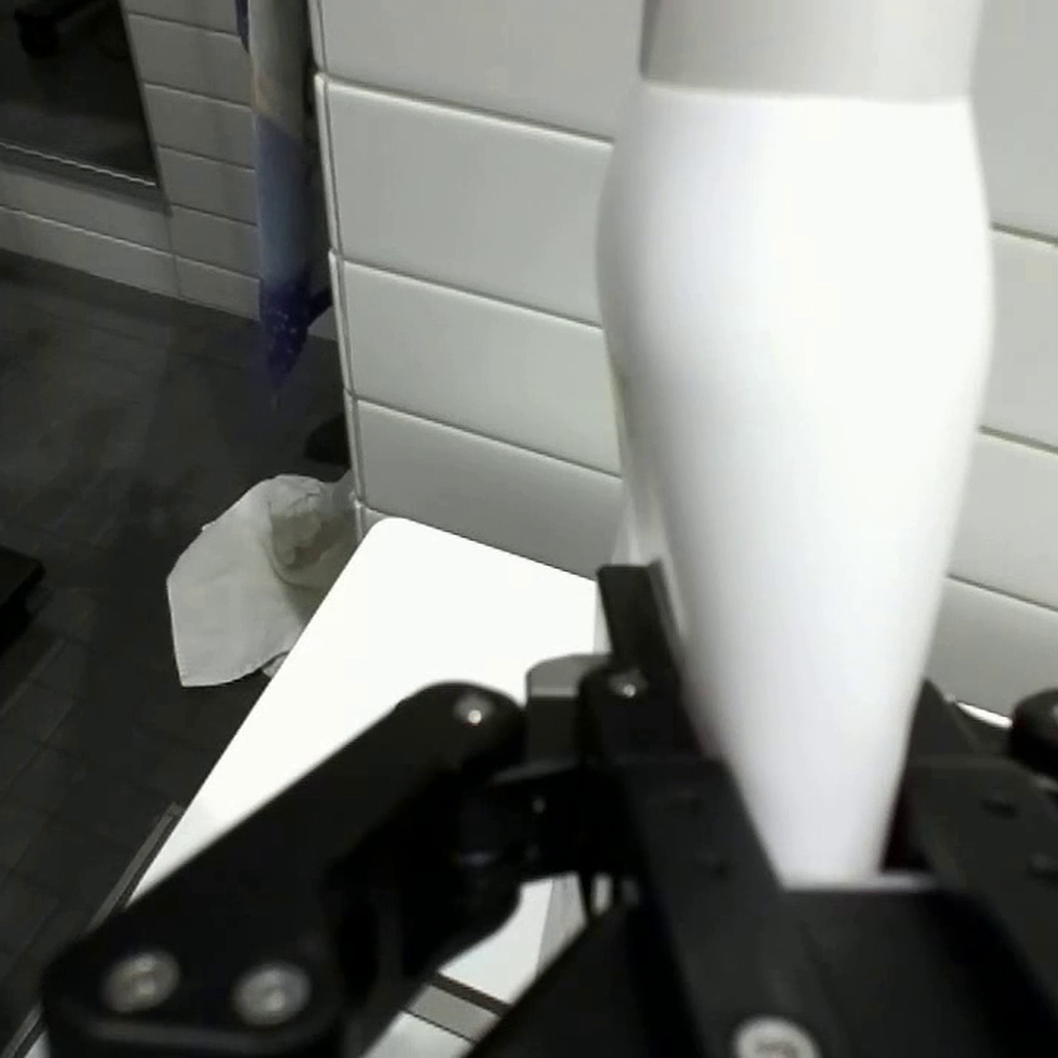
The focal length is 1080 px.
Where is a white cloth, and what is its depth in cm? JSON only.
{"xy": [263, 560], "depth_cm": 106.0}
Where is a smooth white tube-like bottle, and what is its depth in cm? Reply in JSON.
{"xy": [792, 210], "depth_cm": 10.2}
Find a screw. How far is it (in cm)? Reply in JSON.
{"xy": [138, 982], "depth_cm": 8.1}
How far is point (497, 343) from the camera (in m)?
0.431
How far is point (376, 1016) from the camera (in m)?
0.096
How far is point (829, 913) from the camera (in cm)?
9.2
